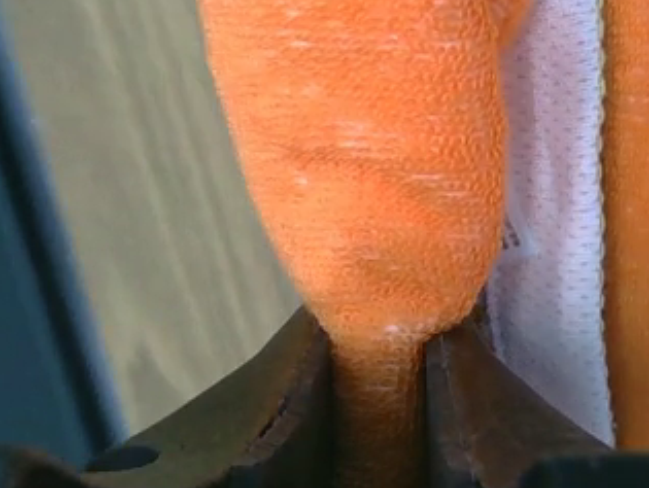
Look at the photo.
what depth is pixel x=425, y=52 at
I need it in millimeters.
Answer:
Maybe 100 millimeters.
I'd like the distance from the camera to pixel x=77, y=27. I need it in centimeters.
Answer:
About 18.9 centimeters.
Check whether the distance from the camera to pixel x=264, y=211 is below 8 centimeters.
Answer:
no
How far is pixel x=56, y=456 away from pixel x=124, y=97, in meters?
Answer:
I'd say 0.118 meters.
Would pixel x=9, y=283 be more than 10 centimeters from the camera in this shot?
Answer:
yes
